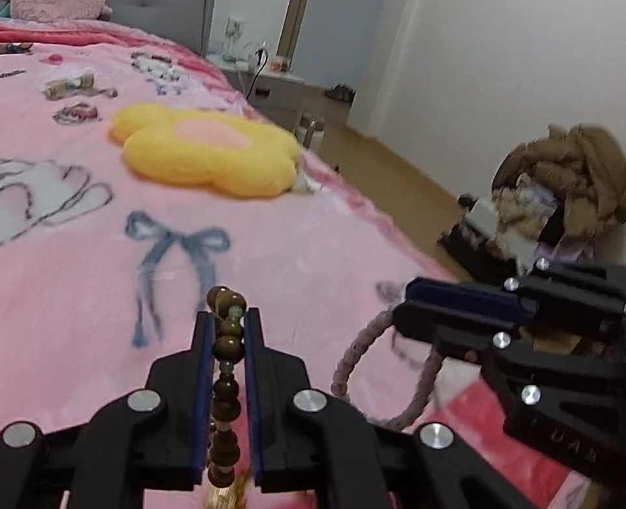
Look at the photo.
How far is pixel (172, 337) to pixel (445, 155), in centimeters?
234 cm

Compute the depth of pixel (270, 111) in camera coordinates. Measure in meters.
1.88 m

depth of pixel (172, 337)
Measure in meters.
0.32 m

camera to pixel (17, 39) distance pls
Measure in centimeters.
95 cm

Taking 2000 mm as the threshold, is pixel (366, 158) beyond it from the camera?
Yes

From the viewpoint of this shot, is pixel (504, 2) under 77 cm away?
No

